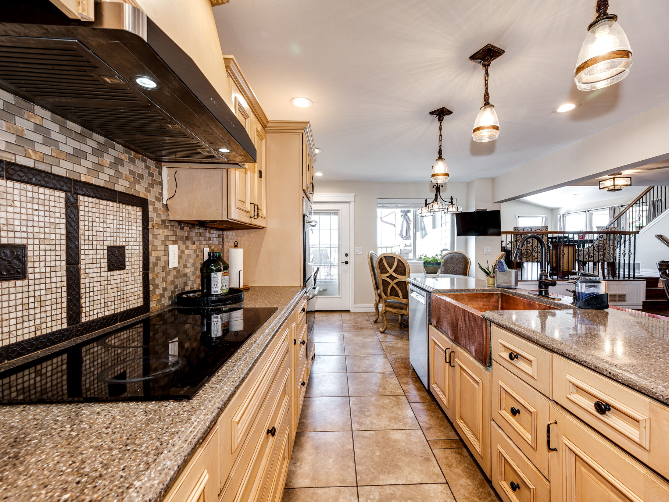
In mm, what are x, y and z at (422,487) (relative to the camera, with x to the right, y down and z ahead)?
(455, 1208, 1483)

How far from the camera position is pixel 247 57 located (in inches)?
73.9

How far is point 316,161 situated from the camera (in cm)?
421

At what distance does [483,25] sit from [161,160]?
1.85 meters

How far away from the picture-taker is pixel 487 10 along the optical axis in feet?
4.69

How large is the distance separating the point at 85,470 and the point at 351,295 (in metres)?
5.13

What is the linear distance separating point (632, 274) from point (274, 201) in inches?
253

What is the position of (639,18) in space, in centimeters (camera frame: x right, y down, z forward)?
(158, -120, 144)

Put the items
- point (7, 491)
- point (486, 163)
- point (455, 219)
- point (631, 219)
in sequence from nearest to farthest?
point (7, 491) → point (486, 163) → point (455, 219) → point (631, 219)

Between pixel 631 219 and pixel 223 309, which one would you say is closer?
pixel 223 309

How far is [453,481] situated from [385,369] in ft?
4.51

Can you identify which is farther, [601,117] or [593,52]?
[601,117]

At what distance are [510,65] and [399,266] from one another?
248cm

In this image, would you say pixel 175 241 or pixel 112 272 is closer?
pixel 112 272

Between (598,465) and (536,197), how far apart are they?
9.34m

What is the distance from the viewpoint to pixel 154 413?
0.59 metres

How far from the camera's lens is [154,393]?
0.66 meters

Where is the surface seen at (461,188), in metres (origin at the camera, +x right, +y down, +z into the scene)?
(2.45, -1.19, 5.54)

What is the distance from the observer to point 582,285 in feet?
4.80

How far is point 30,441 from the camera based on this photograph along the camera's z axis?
508mm

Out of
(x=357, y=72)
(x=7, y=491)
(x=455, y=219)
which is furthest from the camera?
(x=455, y=219)

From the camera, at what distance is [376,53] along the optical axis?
1.79m

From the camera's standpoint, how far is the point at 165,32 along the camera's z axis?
827 millimetres
